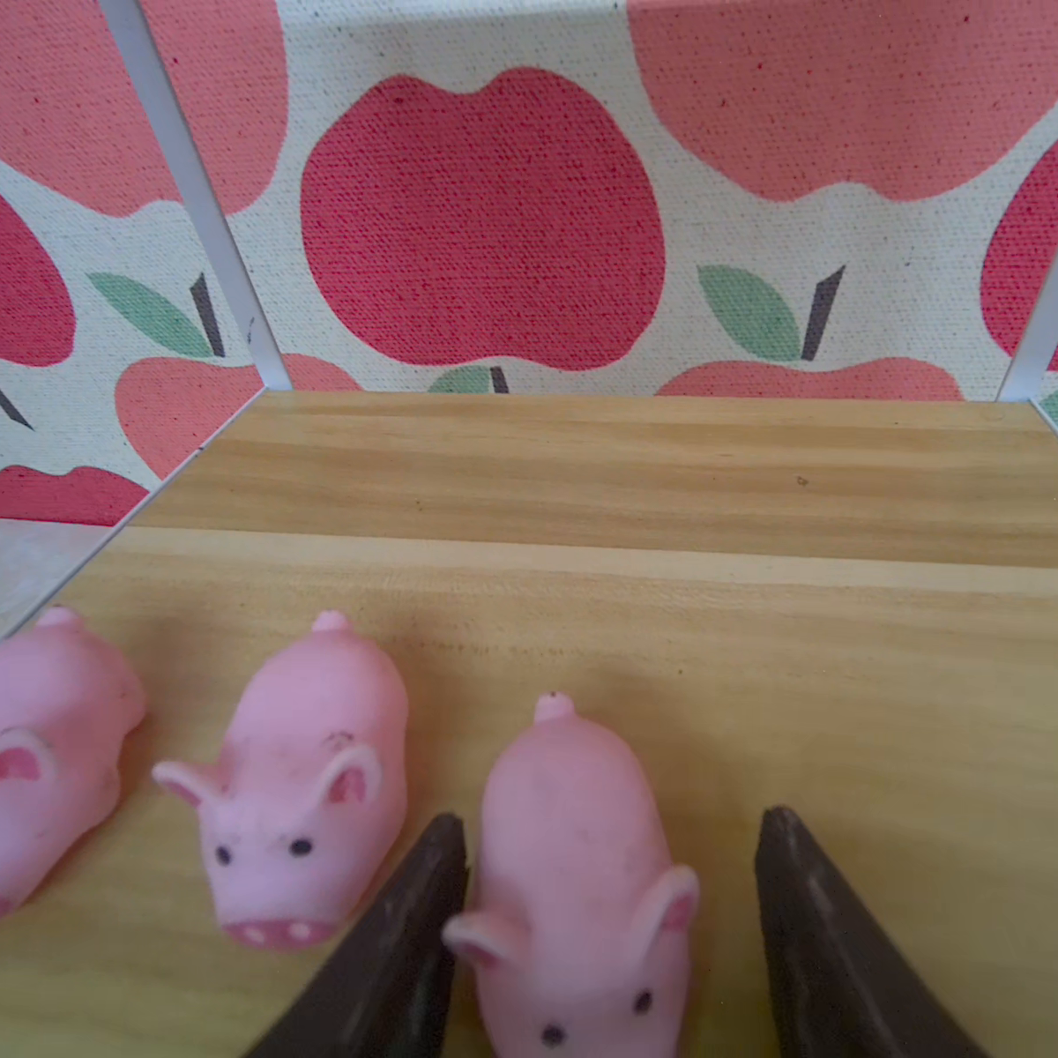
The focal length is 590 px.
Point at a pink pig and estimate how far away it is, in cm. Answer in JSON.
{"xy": [576, 931], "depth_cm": 7.4}
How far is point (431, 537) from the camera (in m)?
0.169
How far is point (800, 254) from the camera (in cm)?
28.7
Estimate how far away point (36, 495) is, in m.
0.437
